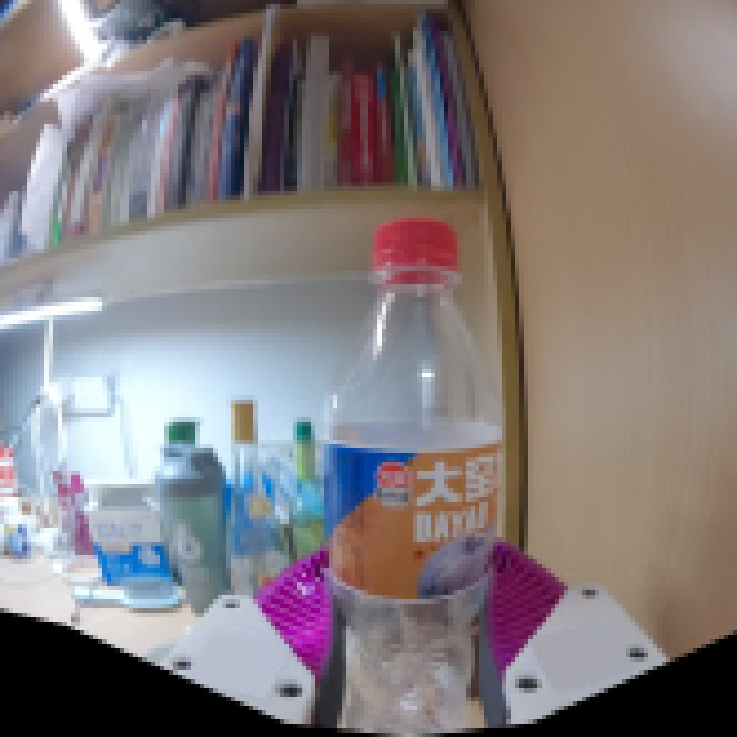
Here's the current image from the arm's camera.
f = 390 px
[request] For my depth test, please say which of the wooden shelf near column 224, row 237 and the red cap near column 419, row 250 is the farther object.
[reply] The wooden shelf is deeper.
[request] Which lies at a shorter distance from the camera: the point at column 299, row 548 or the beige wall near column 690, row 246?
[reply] Going with the beige wall near column 690, row 246.
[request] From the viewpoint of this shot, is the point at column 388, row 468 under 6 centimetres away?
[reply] Nope.
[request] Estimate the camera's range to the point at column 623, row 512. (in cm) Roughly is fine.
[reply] 18 centimetres or so.
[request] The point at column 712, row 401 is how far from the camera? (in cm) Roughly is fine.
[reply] The depth is 12 centimetres.
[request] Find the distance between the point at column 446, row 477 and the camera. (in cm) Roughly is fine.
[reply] About 9 centimetres from the camera.
